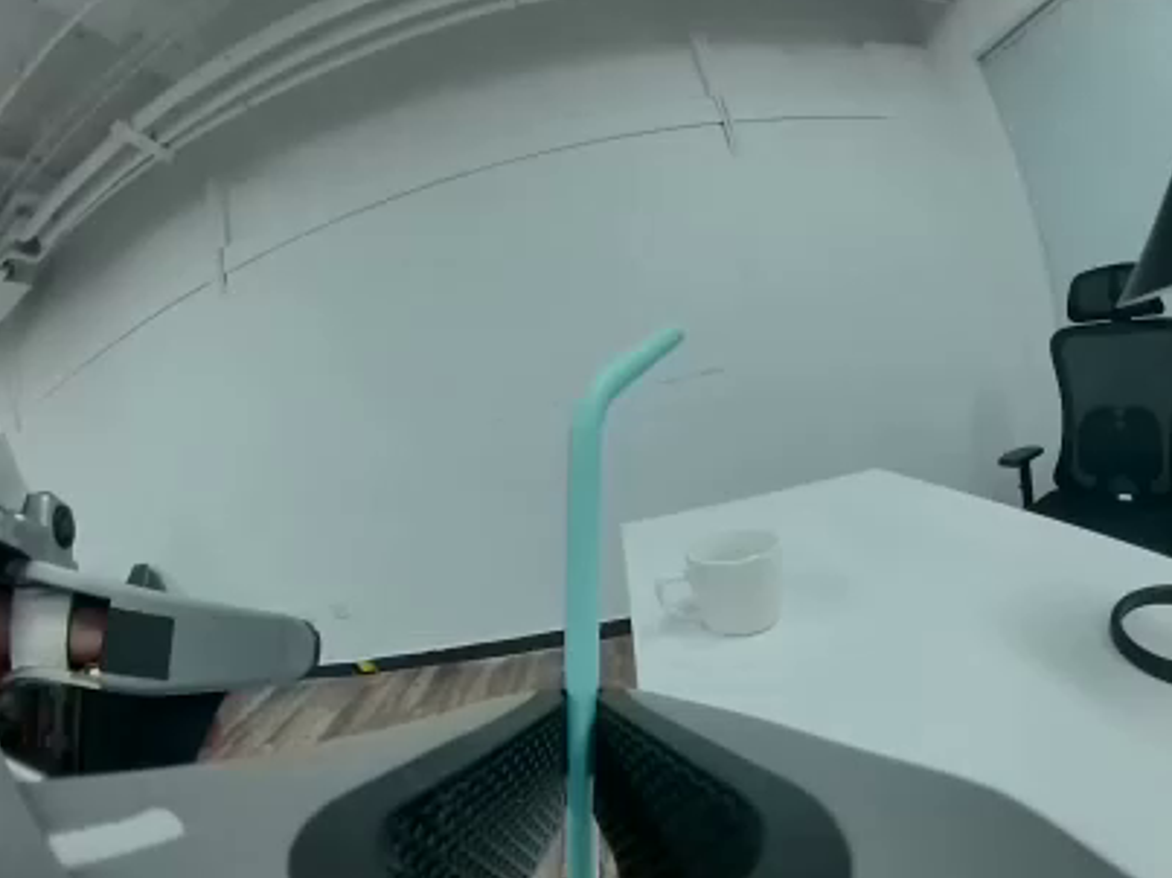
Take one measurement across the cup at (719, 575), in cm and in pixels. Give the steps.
True size ≈ 10.0 cm
Edge pixels: (719, 536), (719, 632)
Size in pixels = 632 − 536 = 96 px
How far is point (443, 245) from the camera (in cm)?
159.7
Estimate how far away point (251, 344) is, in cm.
165.8
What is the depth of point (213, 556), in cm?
182.1
